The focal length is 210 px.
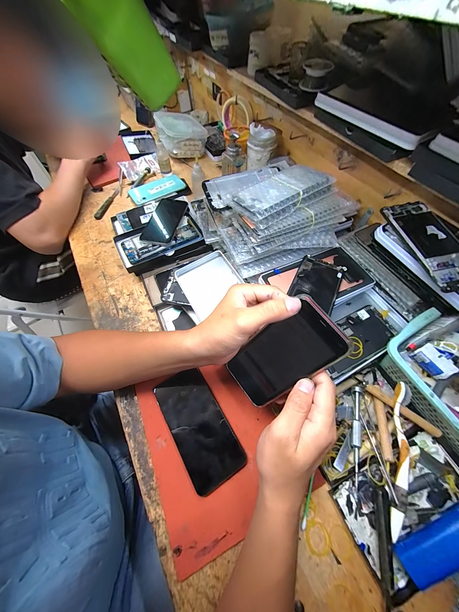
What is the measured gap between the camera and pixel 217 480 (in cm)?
27.6

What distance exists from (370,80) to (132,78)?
394mm

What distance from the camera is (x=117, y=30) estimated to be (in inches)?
8.13

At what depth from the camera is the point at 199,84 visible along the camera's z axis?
0.70 meters

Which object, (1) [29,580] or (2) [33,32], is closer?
(1) [29,580]

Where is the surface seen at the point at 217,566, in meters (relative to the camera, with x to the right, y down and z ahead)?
(-0.015, 0.300, 0.251)

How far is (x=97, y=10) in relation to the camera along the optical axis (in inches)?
7.47

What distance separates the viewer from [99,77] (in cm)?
63.2

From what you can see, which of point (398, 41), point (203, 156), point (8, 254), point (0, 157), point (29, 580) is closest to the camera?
point (29, 580)

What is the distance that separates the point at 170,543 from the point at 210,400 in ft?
0.52

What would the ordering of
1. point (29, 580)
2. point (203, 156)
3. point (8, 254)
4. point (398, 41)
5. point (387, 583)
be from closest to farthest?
point (29, 580) → point (387, 583) → point (398, 41) → point (8, 254) → point (203, 156)

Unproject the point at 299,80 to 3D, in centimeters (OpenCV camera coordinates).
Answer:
(13.0, -42.4, 39.5)

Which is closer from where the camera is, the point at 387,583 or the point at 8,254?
the point at 387,583

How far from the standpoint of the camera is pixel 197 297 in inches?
17.60

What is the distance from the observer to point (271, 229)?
32.5 cm

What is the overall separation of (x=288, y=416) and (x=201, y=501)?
180mm

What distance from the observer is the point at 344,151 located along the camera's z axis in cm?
41.3

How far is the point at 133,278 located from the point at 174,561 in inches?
16.87

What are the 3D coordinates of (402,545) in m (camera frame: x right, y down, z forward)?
(0.193, 0.266, 0.242)

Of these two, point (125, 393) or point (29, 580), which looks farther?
point (125, 393)

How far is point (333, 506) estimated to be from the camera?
277mm

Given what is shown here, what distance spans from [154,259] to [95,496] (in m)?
0.38

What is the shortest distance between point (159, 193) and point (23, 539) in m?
0.65
